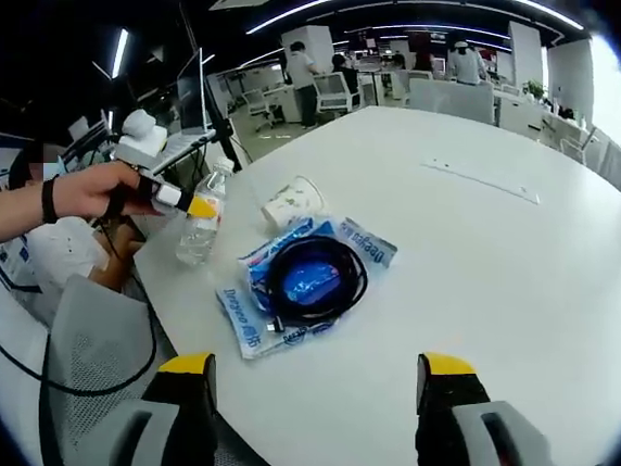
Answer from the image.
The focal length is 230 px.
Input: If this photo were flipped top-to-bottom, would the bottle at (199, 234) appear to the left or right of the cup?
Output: left
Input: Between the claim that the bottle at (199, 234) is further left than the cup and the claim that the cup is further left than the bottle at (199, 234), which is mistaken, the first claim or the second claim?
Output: the second claim
